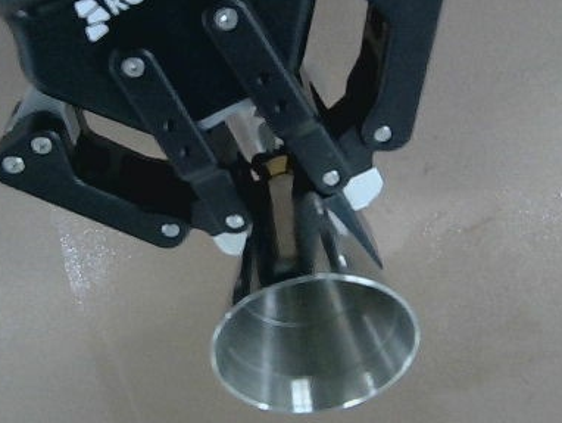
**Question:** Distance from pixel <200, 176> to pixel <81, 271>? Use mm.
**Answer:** Roughly 244mm.

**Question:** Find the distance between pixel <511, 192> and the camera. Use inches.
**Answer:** Around 13.8in.

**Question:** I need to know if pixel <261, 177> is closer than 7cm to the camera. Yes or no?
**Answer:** No.

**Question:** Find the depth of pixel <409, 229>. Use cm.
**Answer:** About 35.4cm.

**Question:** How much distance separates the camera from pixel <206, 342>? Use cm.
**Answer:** 36.7cm from the camera.

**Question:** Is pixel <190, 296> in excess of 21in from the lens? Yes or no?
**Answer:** No.

